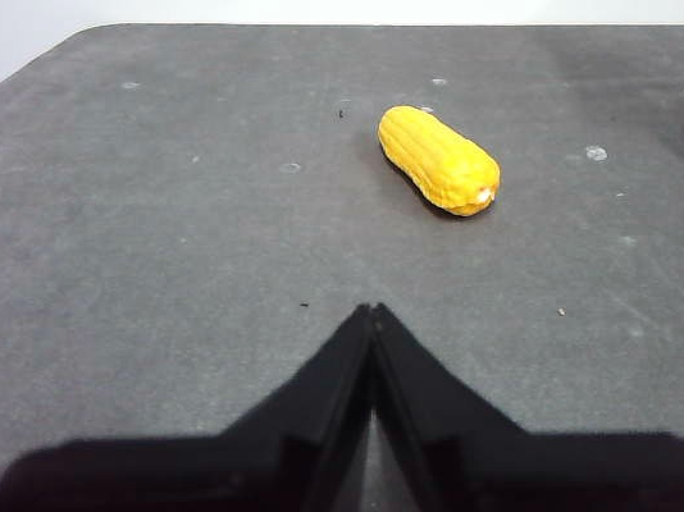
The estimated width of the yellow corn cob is 0.05 meters.
